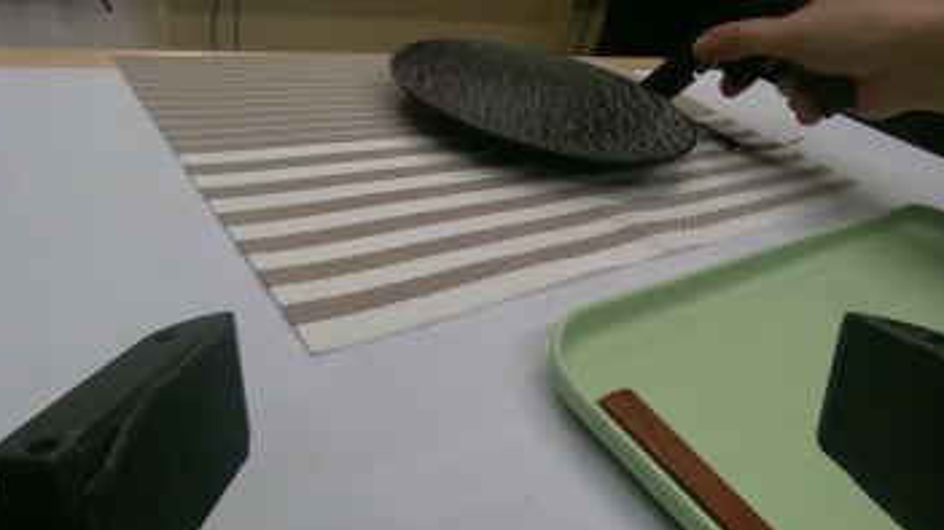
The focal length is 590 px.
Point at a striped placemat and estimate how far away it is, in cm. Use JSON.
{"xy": [402, 221], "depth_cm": 26.9}
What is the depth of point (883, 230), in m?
0.371
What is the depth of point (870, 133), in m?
0.581
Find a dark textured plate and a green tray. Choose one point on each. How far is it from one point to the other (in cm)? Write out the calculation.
Dark textured plate: at (531, 98), depth ≈ 42.3 cm
Green tray: at (714, 340), depth ≈ 24.1 cm
Offset in the image plane ≈ 17.9 cm
Depth offset = 42.3 - 24.1 = 18.2 cm
Total distance = √(offset in the image plane² + depth offset²) = √(17.9² + 18.2²) = 25.5 cm
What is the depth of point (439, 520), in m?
0.155
